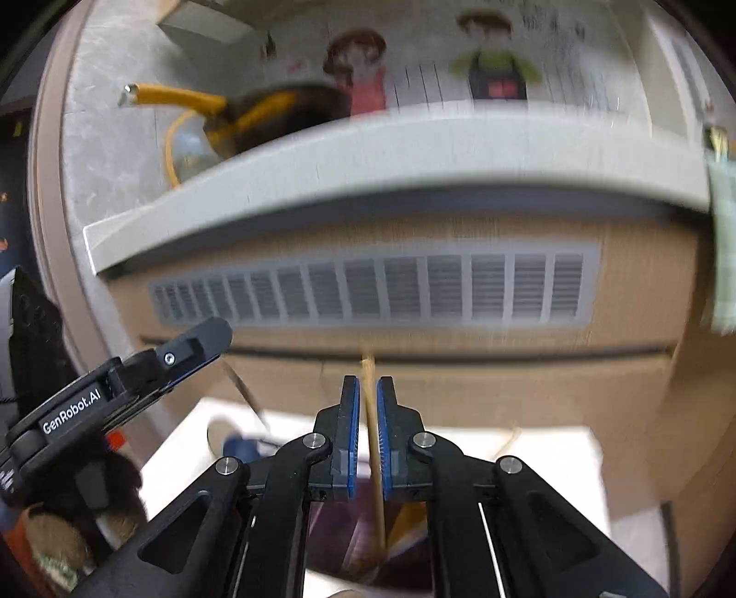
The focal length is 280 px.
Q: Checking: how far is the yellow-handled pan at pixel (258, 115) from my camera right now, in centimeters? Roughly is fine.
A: 36
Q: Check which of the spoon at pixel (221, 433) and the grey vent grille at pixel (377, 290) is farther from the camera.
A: grey vent grille
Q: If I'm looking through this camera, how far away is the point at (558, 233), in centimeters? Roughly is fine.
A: 19
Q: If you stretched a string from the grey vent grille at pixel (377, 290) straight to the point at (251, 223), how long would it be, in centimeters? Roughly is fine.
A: 15
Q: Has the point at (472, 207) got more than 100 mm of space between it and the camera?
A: yes
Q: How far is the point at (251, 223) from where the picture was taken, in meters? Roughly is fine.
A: 0.27
